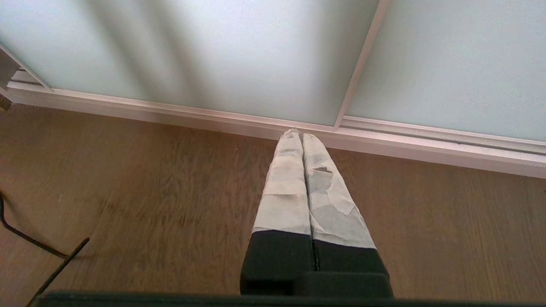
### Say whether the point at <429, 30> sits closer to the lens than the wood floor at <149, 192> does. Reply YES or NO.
YES

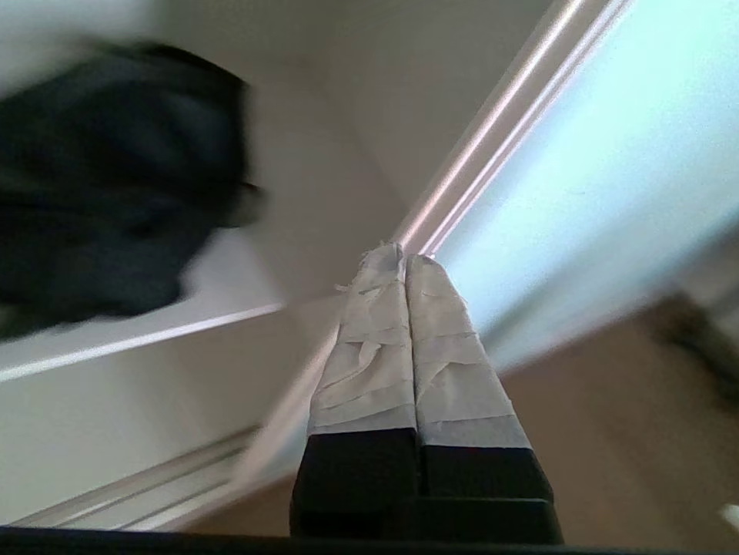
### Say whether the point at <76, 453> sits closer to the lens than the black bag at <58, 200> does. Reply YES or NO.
NO

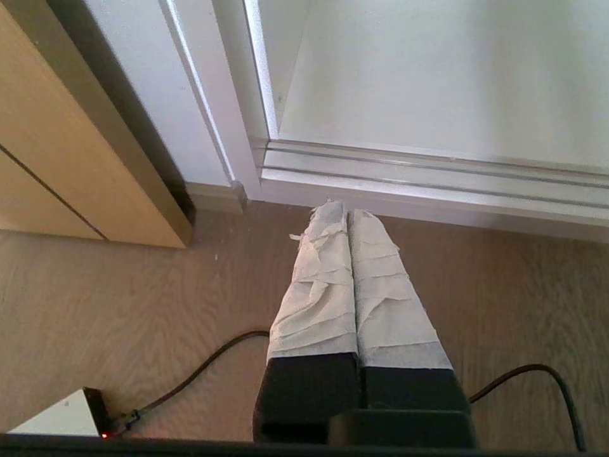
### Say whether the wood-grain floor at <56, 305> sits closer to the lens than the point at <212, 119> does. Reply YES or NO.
NO

